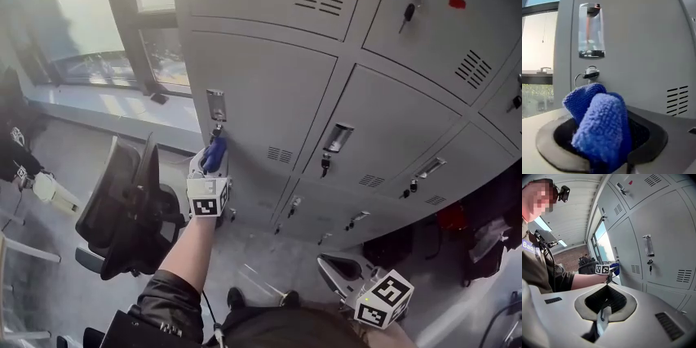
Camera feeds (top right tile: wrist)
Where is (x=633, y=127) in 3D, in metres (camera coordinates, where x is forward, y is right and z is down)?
(0.080, 0.021, 0.036)

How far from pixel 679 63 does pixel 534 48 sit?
1128 mm

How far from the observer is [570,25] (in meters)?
0.122

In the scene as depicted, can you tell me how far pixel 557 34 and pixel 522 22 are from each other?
1.253 m

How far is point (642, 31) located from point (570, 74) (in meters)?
0.152

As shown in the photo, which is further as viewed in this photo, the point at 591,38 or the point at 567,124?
the point at 591,38

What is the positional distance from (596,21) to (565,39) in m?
0.062

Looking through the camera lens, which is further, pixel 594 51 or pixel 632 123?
pixel 594 51

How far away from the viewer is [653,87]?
162 mm

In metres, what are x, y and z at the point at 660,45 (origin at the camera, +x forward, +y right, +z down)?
(0.155, 0.104, -0.077)

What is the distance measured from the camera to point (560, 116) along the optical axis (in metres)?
0.080

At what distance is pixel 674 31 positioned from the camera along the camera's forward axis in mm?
159

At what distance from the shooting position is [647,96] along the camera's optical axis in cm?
16.2

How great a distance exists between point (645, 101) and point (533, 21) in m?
1.275

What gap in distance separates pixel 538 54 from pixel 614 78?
97.9 centimetres

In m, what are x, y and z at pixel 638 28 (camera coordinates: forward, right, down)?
(0.144, 0.059, -0.105)

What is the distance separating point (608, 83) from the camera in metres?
0.147

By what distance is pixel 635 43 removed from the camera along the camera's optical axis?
0.146 metres

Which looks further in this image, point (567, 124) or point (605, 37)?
point (605, 37)

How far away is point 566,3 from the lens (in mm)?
113

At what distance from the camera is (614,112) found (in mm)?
65
